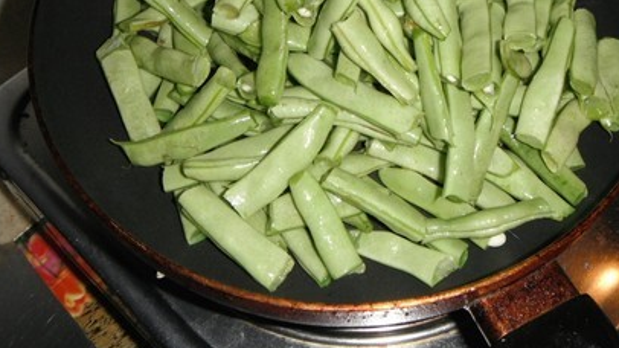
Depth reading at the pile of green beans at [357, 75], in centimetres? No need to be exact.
42 cm

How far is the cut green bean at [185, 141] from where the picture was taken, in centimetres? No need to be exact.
41 cm

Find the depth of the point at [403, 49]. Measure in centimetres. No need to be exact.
43 cm

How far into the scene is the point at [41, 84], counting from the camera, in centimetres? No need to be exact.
41 cm

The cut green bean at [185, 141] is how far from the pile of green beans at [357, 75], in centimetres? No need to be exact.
8 cm

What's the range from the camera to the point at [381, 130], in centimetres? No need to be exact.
42 cm

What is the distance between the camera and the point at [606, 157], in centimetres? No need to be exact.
44 cm

